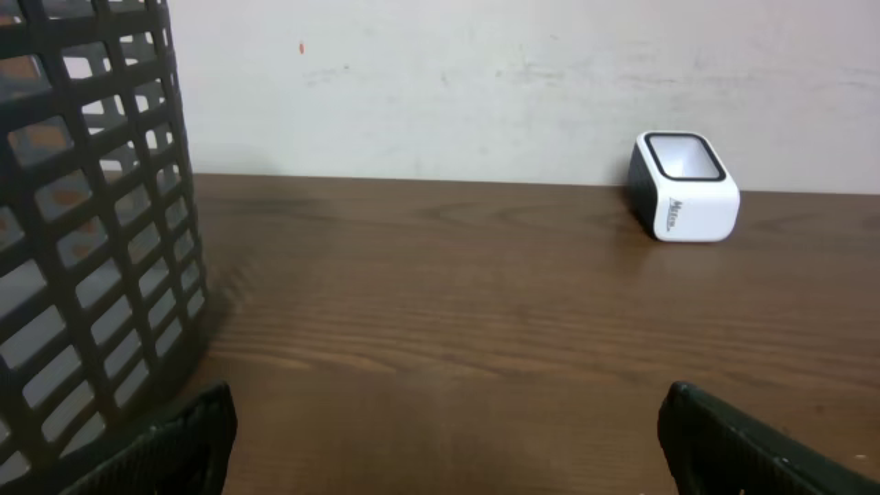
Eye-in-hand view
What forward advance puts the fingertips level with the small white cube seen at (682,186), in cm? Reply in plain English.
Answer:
Projected onto the approach axis, the distance from the fingertips to the small white cube seen at (682,186) comes to 36.3 centimeters.
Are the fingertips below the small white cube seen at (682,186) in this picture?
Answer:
Yes.
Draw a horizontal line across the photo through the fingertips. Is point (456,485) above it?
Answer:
No.
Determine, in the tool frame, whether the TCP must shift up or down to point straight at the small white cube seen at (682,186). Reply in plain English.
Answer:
For pointing at the small white cube seen at (682,186), the required vertical shift in the tool frame is down.
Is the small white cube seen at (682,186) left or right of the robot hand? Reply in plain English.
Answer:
Aligning the TCP with the small white cube seen at (682,186) requires a shift to the right.
